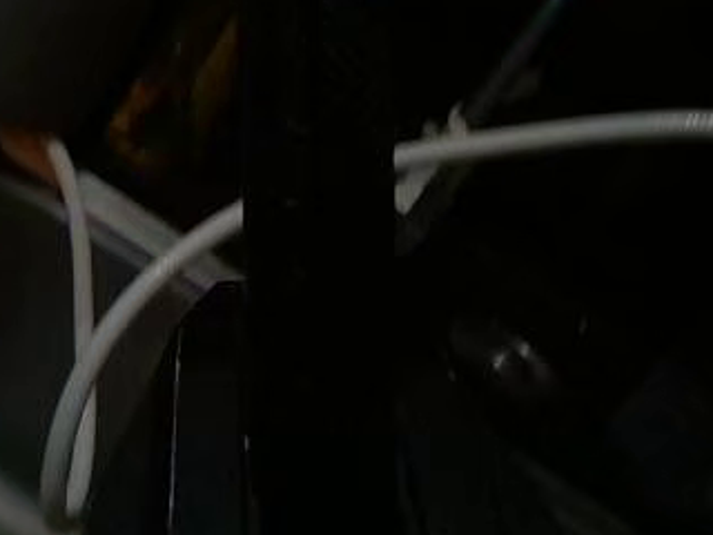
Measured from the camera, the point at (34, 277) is 47.8 cm away.
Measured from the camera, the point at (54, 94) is 45.6 cm away.
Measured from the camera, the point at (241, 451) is 7.2 cm away.
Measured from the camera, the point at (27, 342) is 48.4 cm away.
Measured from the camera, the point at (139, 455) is 7.2 cm away.
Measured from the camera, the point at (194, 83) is 49.3 cm away.
